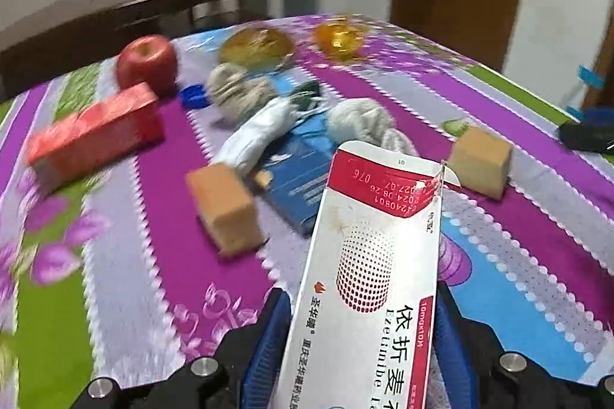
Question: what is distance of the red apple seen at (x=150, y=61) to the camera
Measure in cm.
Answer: 31.1 centimetres from the camera.

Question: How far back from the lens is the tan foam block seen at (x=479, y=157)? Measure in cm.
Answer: I'd estimate 24.4 centimetres.

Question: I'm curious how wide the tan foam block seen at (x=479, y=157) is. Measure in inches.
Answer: 1.7 inches

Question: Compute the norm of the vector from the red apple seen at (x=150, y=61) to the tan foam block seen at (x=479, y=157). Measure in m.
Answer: They're about 0.331 metres apart.

